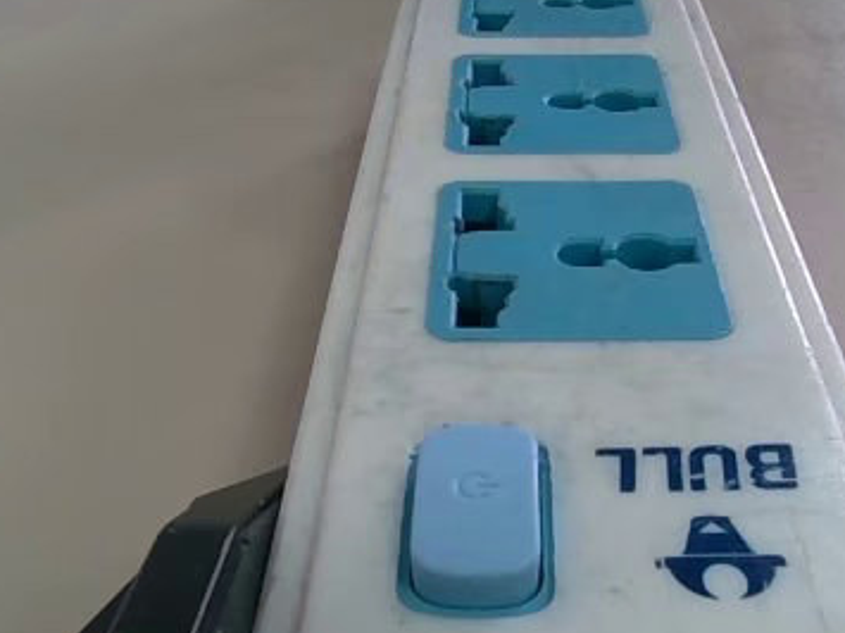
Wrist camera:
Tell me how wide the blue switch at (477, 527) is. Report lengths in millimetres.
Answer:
12 millimetres.
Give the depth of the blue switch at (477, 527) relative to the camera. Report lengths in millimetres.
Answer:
78 millimetres.
